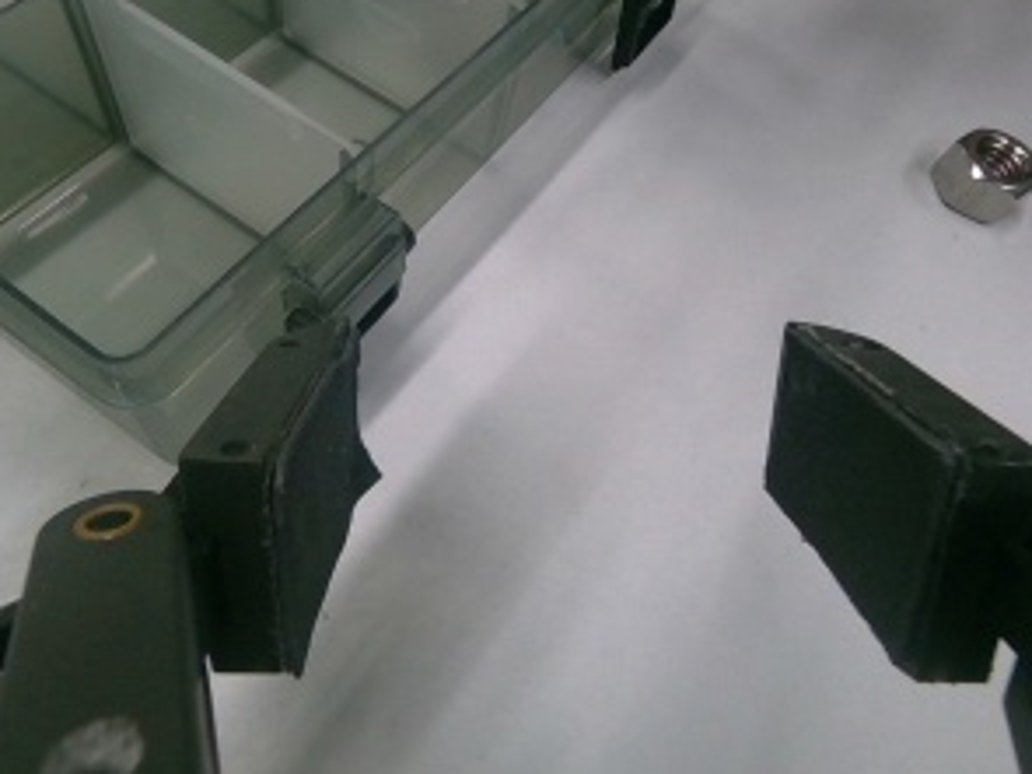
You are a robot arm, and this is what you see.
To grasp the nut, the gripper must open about 2.3 cm.
